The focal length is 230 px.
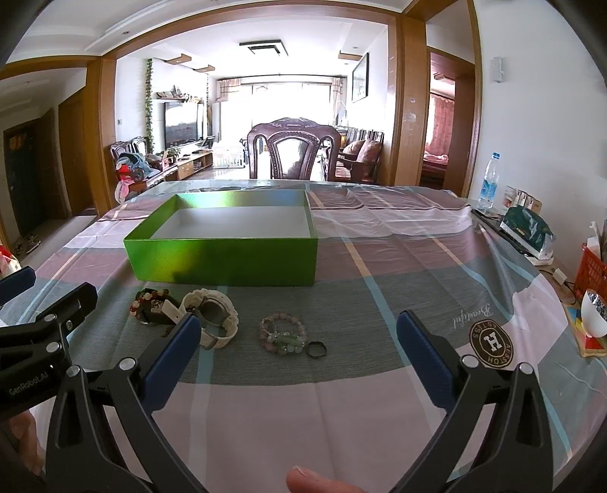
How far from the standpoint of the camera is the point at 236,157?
15.273ft

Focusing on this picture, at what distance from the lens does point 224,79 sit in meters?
4.606

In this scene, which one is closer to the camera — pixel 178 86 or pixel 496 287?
pixel 496 287

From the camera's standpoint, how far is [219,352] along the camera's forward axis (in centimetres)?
21.5

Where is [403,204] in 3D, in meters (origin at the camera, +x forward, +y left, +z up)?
(0.640, -0.307, 0.126)

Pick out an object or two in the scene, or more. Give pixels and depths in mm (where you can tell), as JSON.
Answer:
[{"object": "water bottle", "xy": [489, 182]}, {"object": "pale bracelet", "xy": [283, 334]}, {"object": "green box", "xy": [224, 262], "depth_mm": 287}, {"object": "dark green packet", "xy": [527, 231]}, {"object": "beaded strap", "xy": [152, 305], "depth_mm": 223}]

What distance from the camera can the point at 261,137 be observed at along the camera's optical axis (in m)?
1.035

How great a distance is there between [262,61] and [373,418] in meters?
5.503

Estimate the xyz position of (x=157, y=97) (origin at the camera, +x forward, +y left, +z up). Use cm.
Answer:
(286.7, 248.2, 260.9)

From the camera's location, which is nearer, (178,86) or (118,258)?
(118,258)

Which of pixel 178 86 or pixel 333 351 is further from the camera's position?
pixel 178 86

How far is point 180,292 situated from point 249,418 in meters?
0.200

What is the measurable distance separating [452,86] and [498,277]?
561.1 centimetres

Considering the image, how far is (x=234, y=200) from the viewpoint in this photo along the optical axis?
0.452m

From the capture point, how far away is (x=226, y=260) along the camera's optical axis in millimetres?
286

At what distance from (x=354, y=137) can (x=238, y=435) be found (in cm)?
436.1

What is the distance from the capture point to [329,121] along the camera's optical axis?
5144 mm

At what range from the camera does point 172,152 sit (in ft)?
11.042
